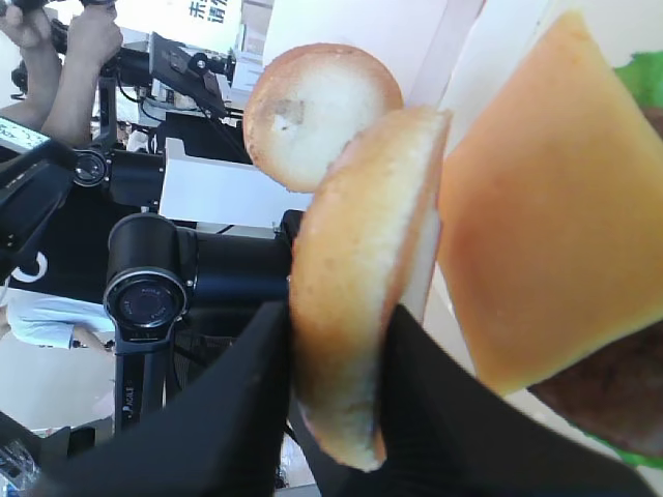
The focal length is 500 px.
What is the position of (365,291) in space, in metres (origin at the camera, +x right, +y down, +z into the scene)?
(0.006, 0.012, 0.100)

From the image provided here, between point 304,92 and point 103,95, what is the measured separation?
142.9 centimetres

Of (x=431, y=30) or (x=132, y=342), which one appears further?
(x=132, y=342)

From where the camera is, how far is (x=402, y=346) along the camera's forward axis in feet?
0.31

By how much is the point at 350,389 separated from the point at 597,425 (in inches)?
2.91

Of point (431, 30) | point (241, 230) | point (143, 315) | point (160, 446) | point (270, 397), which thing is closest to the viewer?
point (160, 446)

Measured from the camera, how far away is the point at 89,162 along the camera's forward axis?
90.7 centimetres

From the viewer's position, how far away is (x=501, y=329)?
157mm

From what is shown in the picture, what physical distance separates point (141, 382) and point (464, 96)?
40.6 cm

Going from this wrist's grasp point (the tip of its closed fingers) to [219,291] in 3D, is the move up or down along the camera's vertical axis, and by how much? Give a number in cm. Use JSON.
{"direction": "down", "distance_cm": 2.7}

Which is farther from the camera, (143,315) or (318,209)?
(143,315)

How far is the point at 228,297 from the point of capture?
0.45 m

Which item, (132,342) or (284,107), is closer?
(284,107)

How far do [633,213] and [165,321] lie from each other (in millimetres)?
373

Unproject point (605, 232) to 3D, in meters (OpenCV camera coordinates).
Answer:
(0.067, 0.000, 0.126)

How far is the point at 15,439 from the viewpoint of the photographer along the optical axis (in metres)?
0.49

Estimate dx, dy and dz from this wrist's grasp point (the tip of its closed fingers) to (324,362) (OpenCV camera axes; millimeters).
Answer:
(-2, 2, -16)

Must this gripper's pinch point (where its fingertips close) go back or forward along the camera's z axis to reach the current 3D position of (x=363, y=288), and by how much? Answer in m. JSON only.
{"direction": "back", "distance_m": 0.023}

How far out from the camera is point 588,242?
0.13 m

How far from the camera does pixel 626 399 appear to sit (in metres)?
0.13

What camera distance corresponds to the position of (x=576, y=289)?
0.435 feet

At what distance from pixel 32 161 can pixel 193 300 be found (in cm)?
16.2

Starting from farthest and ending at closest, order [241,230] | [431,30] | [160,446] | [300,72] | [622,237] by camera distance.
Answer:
1. [241,230]
2. [431,30]
3. [300,72]
4. [622,237]
5. [160,446]

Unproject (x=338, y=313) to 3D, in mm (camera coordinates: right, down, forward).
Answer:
(1, 16, 101)

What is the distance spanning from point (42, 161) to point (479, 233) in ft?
1.00

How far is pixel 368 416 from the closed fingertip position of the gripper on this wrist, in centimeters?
2.1

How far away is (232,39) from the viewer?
2.99 metres
